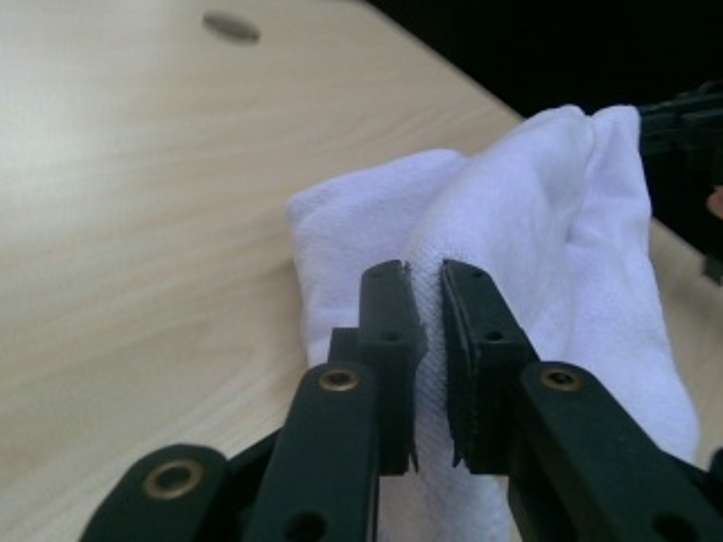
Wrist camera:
The towel @ (x=527, y=226) vs pixel (x=344, y=416): how much deeper into the scene is the first?
around 9 centimetres
Kindly provide the distance between the towel @ (x=527, y=226) and pixel (x=405, y=432).
around 9 centimetres
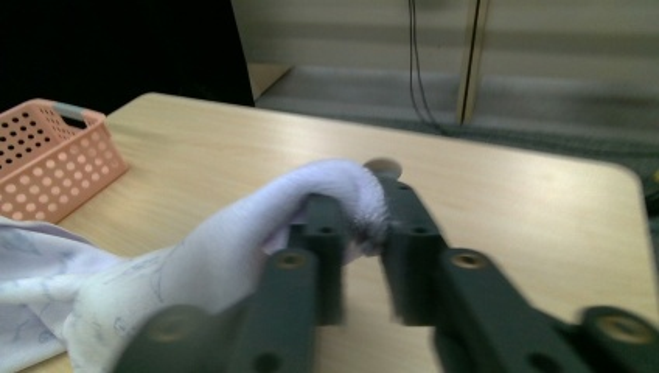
Pixel (x=257, y=115) vs the pink perforated basket @ (x=48, y=156): how much deeper into the scene is the first?
around 15 centimetres
Kindly provide the distance between pixel (x=473, y=229) and pixel (x=333, y=33).
around 136 centimetres
